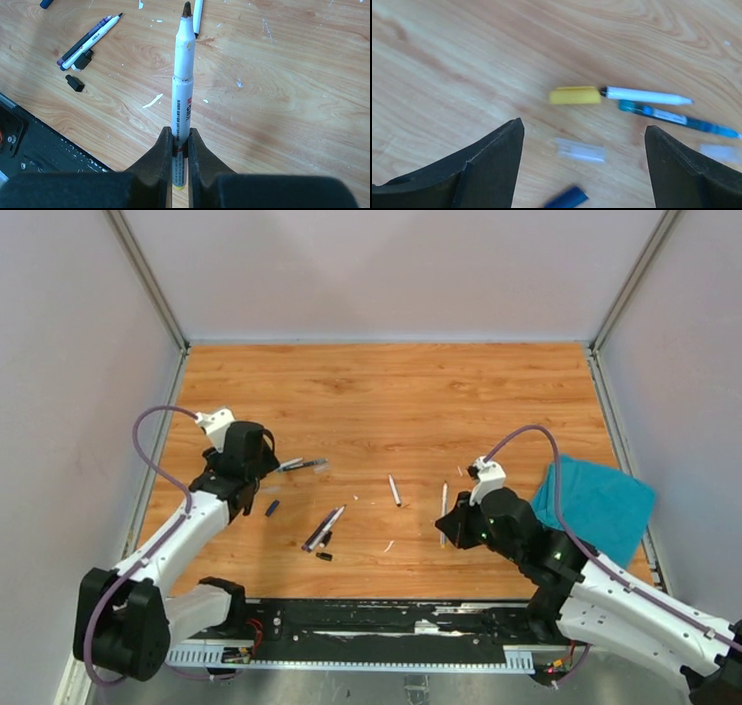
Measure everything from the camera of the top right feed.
the yellow cap @ (576, 96) forward offset from the fingertips along the gripper's pointing direction ... 7 centimeters
fingertip distance (the dark blue pen cap @ (563, 205)) ... 11 centimeters
